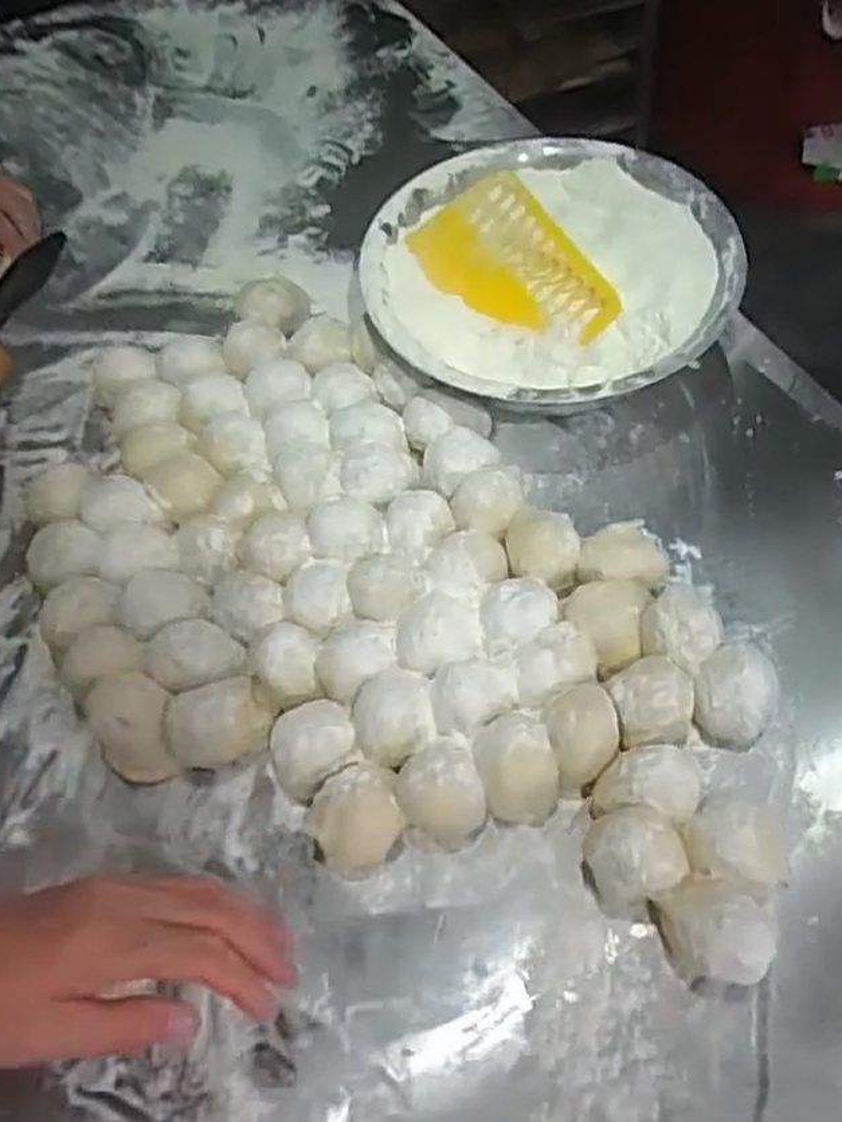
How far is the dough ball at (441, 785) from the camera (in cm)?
53.8
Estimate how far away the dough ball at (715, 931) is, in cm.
50.0
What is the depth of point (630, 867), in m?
0.489
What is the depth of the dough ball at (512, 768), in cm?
54.2
